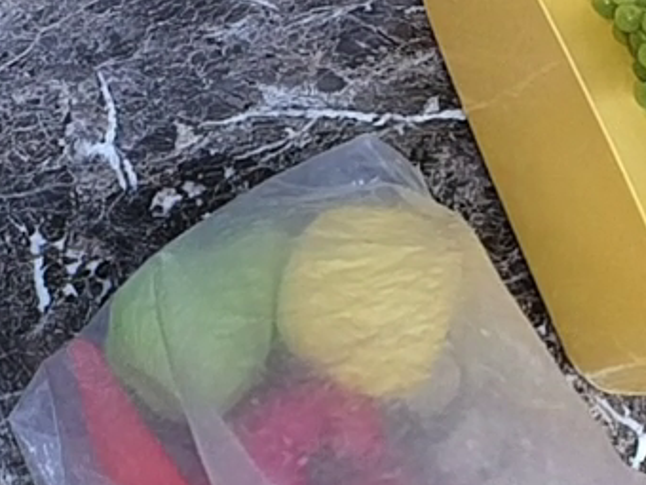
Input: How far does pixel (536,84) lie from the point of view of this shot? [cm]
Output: 26.6 centimeters
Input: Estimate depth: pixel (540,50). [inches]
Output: 10.0 inches
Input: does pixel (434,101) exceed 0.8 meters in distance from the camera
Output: no
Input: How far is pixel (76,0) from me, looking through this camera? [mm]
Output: 337 millimeters
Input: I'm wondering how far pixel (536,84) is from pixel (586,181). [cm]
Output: 4.8 centimeters
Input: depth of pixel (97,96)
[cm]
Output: 32.3 centimeters
